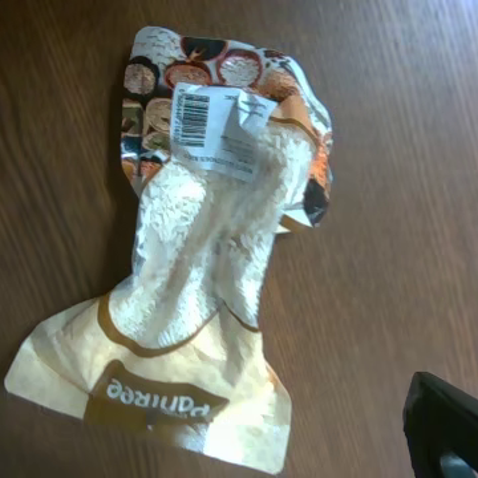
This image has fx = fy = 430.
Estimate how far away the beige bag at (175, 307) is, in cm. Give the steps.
Actual span ≈ 18.1 cm
Opposite edges: (140, 433), (238, 88)
Span in the image = √((238 − 140)² + (433 − 88)²) = 359 px
Depth = focal length × actual span ÷ span in the image = 430 × 18.1 ÷ 359 = 21.7 cm
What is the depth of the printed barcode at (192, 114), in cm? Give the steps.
Actual span ≈ 2.3 cm
Opposite edges: (190, 145), (194, 94)
Span in the image = √((194 − 190)² + (145 − 94)²) = 51 px
Depth = focal length × actual span ÷ span in the image = 430 × 2.3 ÷ 51 = 19.4 cm
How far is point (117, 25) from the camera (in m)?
0.22
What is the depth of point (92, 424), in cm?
26.8
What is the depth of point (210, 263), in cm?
19.2
